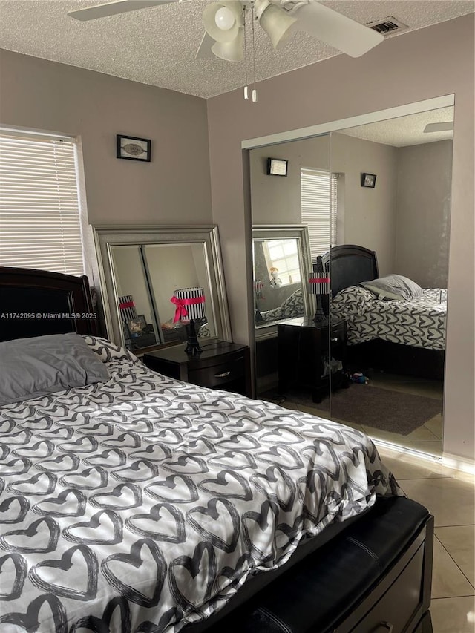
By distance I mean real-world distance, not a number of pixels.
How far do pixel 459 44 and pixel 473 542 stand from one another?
8.55ft

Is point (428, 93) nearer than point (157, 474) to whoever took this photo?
No

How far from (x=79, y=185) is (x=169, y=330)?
122 cm

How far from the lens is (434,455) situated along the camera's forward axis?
3.09 meters

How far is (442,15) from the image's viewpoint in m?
2.65

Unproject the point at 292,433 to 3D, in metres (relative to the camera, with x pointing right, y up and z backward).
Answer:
(0.20, -0.43, -1.78)

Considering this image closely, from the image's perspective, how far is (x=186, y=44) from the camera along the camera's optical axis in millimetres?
2908

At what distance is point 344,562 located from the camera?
150 centimetres

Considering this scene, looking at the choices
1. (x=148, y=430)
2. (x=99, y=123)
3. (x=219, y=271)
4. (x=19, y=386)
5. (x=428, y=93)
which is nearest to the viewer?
(x=148, y=430)

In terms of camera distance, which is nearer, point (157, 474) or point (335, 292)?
point (157, 474)

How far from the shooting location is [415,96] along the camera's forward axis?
290cm

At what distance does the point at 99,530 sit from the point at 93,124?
2869 millimetres

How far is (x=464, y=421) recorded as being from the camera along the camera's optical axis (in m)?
2.94

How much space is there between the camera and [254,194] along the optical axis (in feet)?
12.6

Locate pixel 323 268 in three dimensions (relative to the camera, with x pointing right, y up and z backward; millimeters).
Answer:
(622, 350, -3533)

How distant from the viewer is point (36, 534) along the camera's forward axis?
121 cm

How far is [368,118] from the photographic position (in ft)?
10.2

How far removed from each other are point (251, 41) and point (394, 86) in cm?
91

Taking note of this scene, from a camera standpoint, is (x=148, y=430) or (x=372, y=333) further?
(x=372, y=333)

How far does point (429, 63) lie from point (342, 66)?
579 millimetres

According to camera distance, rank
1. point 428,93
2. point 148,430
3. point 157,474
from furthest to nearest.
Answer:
1. point 428,93
2. point 148,430
3. point 157,474

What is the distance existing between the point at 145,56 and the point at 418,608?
3.22 meters

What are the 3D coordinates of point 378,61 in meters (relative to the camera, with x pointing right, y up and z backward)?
(0.87, 1.58, -3.01)
